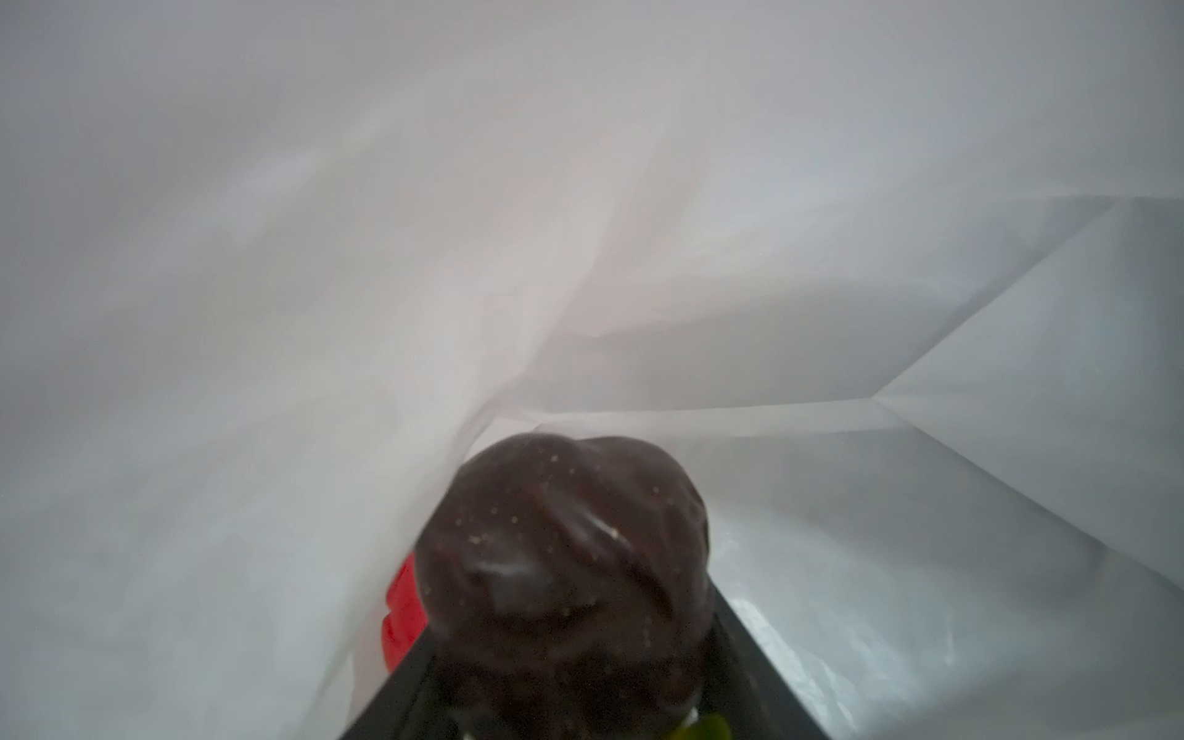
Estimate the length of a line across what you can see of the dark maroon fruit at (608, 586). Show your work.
Real size ≈ 4.9 cm
Edge pixels: (417, 586), (711, 586)
Size in pixels = 711 - 417 = 294 px
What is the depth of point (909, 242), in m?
0.192
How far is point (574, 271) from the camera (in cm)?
27.1
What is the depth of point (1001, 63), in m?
0.200
